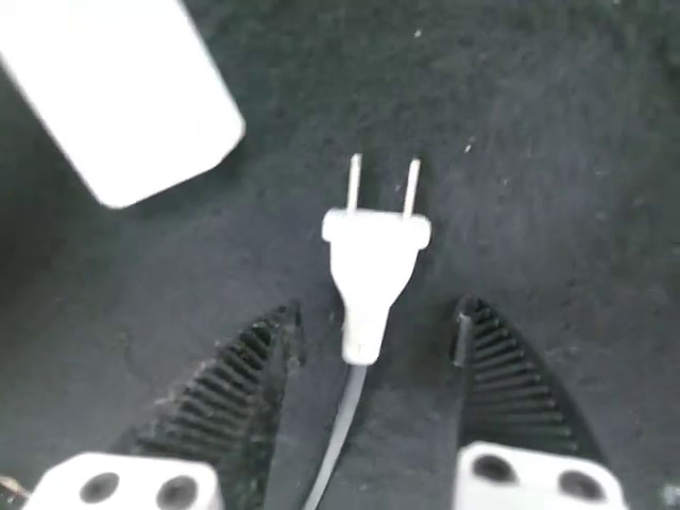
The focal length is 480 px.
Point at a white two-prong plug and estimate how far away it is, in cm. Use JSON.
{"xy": [376, 244], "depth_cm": 11.1}
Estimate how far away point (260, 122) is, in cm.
10.8
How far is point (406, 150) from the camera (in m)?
0.109
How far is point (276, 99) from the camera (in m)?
0.105
